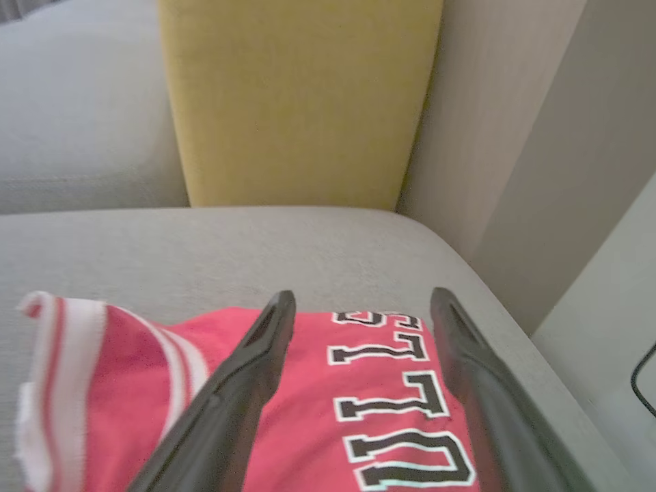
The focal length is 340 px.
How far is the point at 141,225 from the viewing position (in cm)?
32.3

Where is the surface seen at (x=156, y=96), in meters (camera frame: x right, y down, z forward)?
(-0.318, -0.278, 0.675)

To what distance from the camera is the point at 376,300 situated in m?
0.268

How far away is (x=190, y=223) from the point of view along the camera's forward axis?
13.16 inches

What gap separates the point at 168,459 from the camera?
57mm

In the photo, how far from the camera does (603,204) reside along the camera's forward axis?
37.4 centimetres

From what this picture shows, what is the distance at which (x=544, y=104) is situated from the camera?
29.6cm

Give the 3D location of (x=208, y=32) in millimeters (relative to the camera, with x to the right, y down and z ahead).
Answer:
(-116, -207, 350)

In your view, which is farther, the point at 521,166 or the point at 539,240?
the point at 539,240

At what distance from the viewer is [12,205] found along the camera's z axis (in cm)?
42.9

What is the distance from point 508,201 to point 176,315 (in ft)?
1.091

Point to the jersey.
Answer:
(331,409)

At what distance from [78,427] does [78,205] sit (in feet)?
1.309

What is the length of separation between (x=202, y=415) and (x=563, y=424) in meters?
0.238

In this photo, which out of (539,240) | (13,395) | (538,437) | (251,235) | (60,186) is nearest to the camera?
(538,437)

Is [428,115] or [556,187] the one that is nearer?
[556,187]

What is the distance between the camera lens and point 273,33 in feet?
1.149

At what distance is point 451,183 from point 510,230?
98mm
